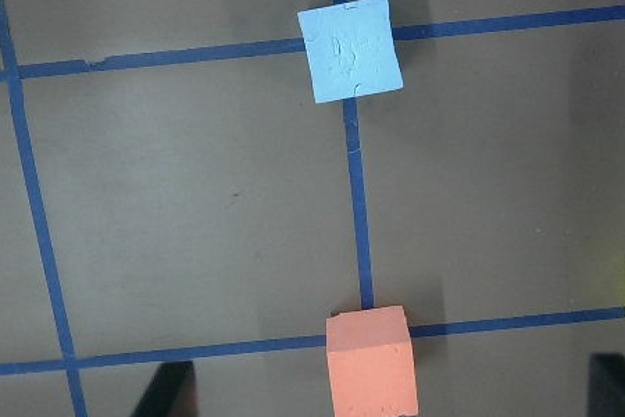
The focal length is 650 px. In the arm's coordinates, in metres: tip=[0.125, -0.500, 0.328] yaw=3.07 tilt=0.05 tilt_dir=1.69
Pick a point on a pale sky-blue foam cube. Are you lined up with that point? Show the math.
Pale sky-blue foam cube: at (347, 38)
Spot straight below the gripper: (353, 146)
Error right in the image ≈ -0.003 m
Error up in the image ≈ 0.081 m
Image right, in the arm's axes = (cos(yaw), sin(yaw)) = (cos(3.07), sin(3.07)) = (-0.997, 0.072)
Image up, in the arm's axes = (-sin(yaw), cos(yaw)) = (-0.072, -0.997)
Move = error right × image right + error up × image up = -0.003 × (-0.997, 0.072) + 0.081 × (-0.072, -0.997) = (-0.003, -0.081) m
New position = tip + move = (0.125, -0.500) + (-0.003, -0.081) = (0.122, -0.581) m
Distance to move = √((-0.003)² + (-0.081)²) = 0.081 m
Lined up (within 0.02 m)? 0.081 ≥ 0.02, so no
